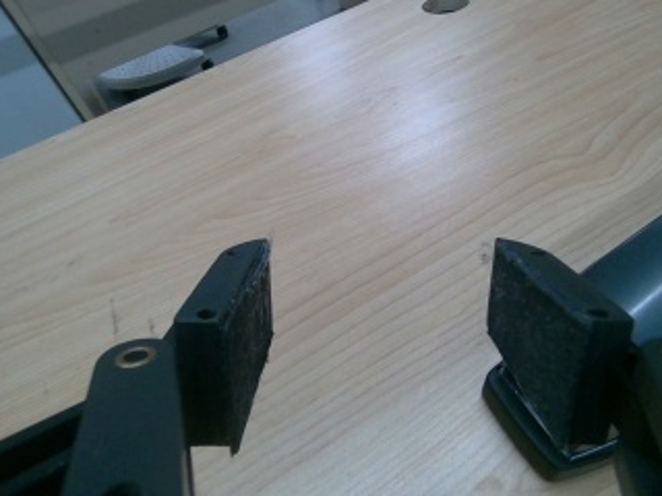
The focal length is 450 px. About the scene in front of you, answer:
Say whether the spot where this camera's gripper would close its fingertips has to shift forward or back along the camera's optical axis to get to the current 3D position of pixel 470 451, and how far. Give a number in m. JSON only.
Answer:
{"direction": "forward", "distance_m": 0.072}

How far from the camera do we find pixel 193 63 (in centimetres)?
176.9

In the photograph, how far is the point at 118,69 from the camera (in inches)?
68.62

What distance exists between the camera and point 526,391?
8.7 centimetres

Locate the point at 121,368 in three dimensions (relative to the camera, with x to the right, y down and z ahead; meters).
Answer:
(-0.031, 0.018, 0.065)

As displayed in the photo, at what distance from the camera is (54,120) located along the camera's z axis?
1.234 m

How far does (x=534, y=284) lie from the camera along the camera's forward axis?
83mm

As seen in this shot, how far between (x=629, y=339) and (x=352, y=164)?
0.877ft

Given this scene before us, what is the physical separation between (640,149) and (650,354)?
10.63 inches

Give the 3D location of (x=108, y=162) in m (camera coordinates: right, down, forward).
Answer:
(-0.194, -0.075, 0.390)

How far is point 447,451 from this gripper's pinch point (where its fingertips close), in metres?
0.114

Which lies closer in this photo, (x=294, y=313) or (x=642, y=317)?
(x=642, y=317)

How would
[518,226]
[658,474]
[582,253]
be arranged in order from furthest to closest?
[518,226] → [582,253] → [658,474]

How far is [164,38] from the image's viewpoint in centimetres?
132.4

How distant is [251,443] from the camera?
8.03 inches

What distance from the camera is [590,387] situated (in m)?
0.071

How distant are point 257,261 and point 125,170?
329 mm

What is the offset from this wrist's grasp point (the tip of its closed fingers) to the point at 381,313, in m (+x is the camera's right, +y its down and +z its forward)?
(0.015, 0.028, 0.124)

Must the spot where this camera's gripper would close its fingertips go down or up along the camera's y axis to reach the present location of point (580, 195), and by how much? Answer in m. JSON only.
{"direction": "up", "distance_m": 0.037}

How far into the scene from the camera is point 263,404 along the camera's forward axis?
0.706 feet

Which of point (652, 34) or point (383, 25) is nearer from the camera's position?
point (652, 34)

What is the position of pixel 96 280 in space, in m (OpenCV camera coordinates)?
(-0.155, 0.021, 0.295)

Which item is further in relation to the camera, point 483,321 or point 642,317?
point 483,321

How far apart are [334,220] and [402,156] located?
0.074m

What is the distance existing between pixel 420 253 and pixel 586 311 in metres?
0.187

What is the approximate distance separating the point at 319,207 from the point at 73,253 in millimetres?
179

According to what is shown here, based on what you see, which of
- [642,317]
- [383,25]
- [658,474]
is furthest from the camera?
[383,25]
